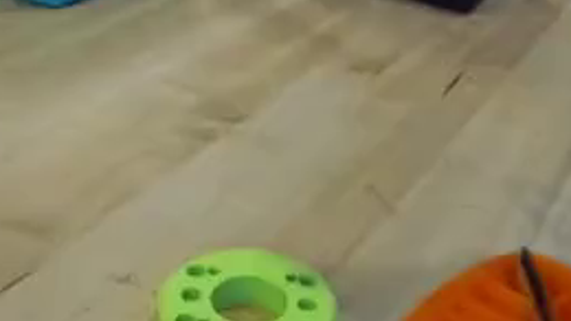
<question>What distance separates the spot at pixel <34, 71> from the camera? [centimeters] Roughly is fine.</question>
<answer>64 centimeters.</answer>
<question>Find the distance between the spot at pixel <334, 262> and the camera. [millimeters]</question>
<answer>462 millimeters.</answer>
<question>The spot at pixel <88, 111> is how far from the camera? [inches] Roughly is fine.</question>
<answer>23 inches.</answer>
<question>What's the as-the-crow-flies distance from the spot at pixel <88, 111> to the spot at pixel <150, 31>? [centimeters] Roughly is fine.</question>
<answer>15 centimeters.</answer>
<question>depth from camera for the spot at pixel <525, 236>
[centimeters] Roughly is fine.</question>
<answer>50 centimeters.</answer>
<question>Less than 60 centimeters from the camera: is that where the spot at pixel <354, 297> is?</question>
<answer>Yes.</answer>
